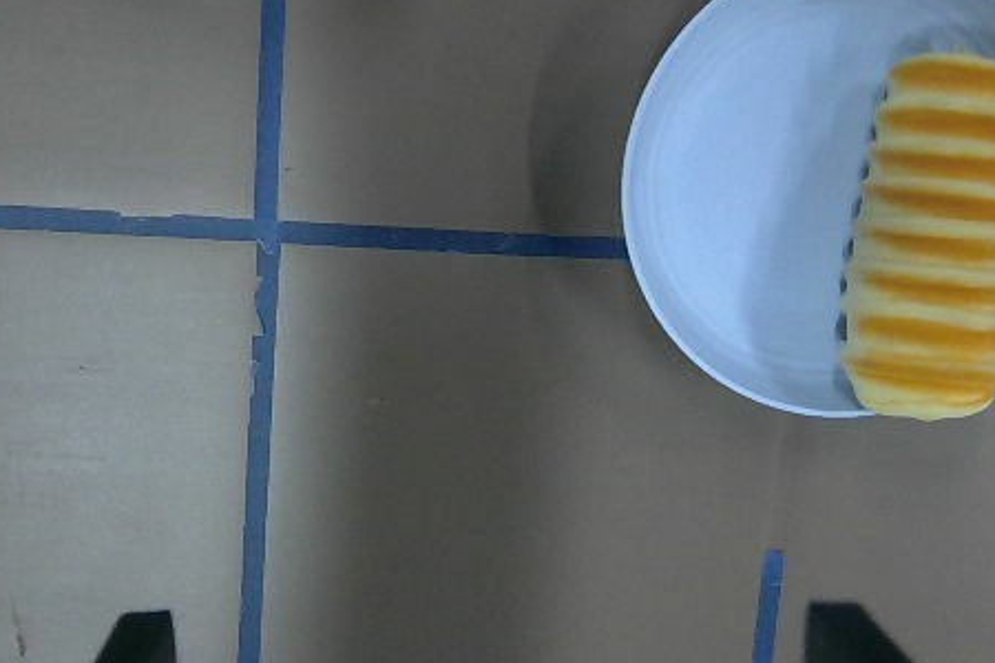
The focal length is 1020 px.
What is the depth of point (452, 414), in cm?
46.1
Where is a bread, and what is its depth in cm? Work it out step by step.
Position in the image: (931, 283)
Edges: (918, 416), (959, 53)
Size in pixels = √((959 − 918)² + (416 − 53)²) = 365 px
Actual size ≈ 14.9 cm
Depth = focal length × actual size ÷ size in pixels = 1020 × 14.9 ÷ 365 = 41.6 cm
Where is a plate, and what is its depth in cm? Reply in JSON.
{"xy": [748, 133], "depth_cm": 44.7}
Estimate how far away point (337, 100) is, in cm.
44.0
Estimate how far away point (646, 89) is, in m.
0.41
